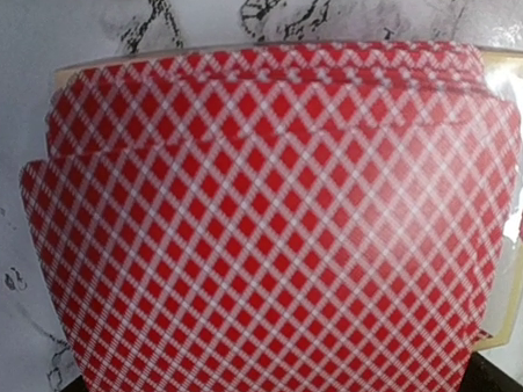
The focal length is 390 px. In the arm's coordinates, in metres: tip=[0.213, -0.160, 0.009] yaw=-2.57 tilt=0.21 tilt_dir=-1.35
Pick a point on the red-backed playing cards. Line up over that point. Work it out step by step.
Red-backed playing cards: at (280, 241)
Spot straight below the gripper: (289, 372)
Gap right in the image ≈ -0.002 m
Gap up in the image ≈ 0.054 m
Image right, in the arm's axes = (cos(yaw), sin(yaw)) = (cos(-2.57), sin(-2.57)) = (-0.841, -0.541)
Image up, in the arm's axes = (-sin(yaw), cos(yaw)) = (0.541, -0.841)
Move = gap right * image right + gap up * image up = -0.002 * (-0.841, -0.541) + 0.054 * (0.541, -0.841) = (0.031, -0.044) m
Goal = tip + move = (0.213, -0.160) + (0.031, -0.044) = (0.244, -0.204) m
Distance to move = sqrt(0.031^2 + (-0.044)^2) = 0.054 m
Lined up before moving (within 0.02 m)? 0.054 >= 0.02, so no
